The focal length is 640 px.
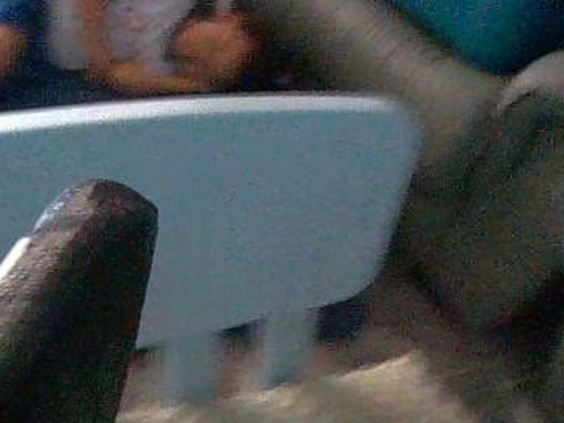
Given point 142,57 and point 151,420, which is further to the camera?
point 142,57

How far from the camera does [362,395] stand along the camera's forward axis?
553mm

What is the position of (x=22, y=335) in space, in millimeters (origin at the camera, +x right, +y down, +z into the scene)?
(-25, 12, 63)

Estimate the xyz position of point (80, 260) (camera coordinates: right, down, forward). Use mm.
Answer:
(-23, 6, 75)

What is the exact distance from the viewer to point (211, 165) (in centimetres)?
44.0

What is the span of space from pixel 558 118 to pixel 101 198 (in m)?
0.884

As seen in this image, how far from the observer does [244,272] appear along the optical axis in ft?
1.655

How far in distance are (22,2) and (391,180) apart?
2.652ft

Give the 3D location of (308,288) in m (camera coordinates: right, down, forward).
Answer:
(0.024, 0.066, 0.548)

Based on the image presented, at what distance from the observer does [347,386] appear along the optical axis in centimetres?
55.9

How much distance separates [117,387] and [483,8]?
994 millimetres

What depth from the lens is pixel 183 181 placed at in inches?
17.19

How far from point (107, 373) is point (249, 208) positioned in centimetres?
39.4

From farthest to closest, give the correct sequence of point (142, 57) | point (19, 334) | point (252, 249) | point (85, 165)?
point (142, 57), point (252, 249), point (85, 165), point (19, 334)

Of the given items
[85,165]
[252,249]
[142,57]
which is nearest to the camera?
[85,165]

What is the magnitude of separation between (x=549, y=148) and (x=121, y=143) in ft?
2.293

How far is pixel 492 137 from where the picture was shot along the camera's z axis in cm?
95.2

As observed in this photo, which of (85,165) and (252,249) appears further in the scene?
(252,249)

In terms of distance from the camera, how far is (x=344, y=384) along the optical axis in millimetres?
560

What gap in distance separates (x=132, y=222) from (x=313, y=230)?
430 millimetres

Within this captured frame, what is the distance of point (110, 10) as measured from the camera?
112.5 centimetres

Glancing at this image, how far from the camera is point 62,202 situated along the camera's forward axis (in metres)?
0.090
